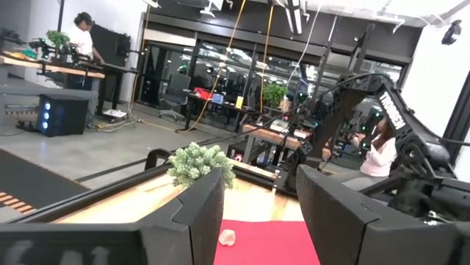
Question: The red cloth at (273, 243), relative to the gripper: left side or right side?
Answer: Right

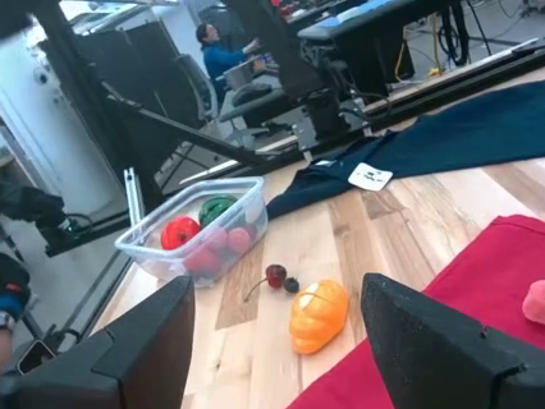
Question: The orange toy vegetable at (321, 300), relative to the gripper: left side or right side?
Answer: Right

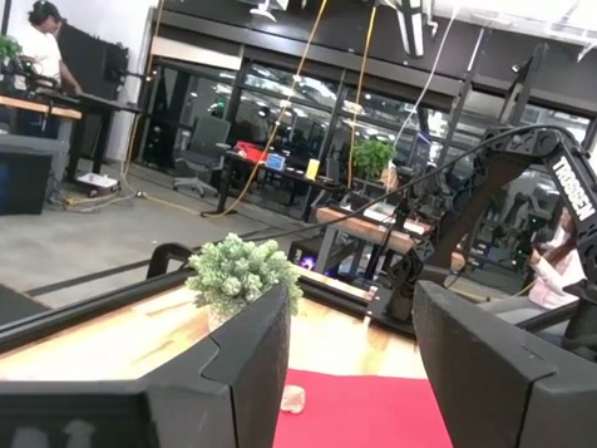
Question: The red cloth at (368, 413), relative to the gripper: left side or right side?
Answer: Right

